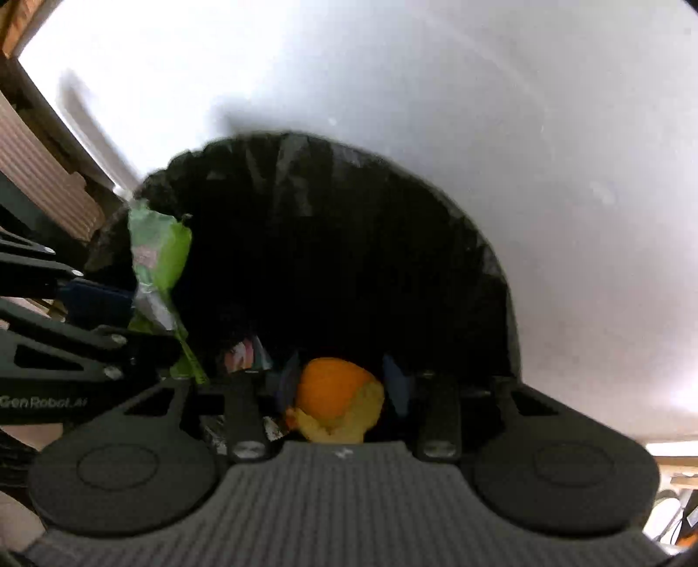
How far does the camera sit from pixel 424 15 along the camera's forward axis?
79 mm

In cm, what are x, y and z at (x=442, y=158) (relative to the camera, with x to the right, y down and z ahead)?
(4.4, -5.4, 13.6)

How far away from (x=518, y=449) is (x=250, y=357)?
0.247 metres

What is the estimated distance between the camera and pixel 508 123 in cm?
10.1

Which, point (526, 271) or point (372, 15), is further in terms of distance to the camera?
point (526, 271)

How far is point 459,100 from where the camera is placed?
10.5 centimetres

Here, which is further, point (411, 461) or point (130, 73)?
point (130, 73)

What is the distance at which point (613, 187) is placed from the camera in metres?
0.089

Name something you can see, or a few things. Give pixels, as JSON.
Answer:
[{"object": "orange peel", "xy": [336, 397]}, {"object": "round bin", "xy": [480, 262]}, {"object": "ribbed panel", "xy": [39, 175]}]

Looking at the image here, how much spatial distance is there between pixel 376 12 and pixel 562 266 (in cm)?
14.6

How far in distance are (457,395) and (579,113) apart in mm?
99

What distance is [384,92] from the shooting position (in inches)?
4.74

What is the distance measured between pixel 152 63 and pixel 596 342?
0.375m

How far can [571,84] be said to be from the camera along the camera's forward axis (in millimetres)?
71

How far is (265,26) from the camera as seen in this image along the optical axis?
0.370ft

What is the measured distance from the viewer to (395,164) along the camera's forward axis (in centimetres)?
15.5

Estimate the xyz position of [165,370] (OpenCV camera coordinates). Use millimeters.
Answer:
(-96, 49, 150)

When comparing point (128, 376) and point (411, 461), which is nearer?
point (411, 461)
